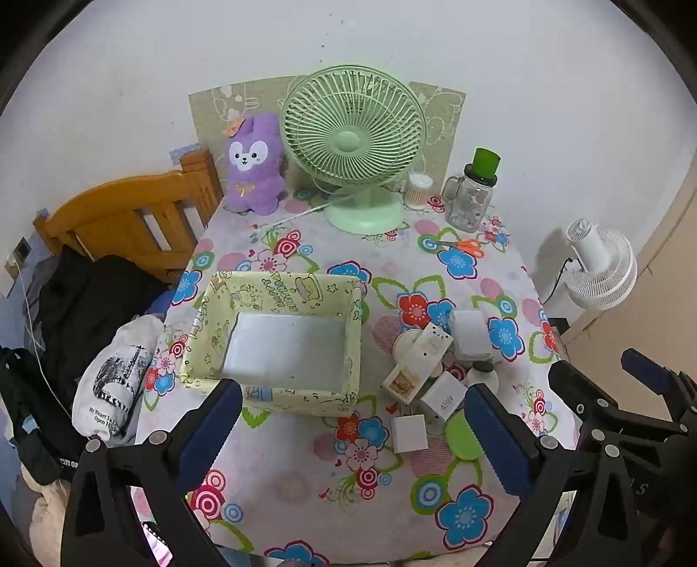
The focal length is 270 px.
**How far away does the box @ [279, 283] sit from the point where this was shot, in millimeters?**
Roughly 339 millimeters.

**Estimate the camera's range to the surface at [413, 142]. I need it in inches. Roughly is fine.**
Roughly 13 inches.

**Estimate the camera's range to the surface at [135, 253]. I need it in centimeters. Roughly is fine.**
Roughly 70 centimeters.

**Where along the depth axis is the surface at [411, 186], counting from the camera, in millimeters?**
Roughly 542 millimeters.

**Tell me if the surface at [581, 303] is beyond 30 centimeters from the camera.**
Yes.

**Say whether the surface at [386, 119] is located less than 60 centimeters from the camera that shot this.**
Yes.

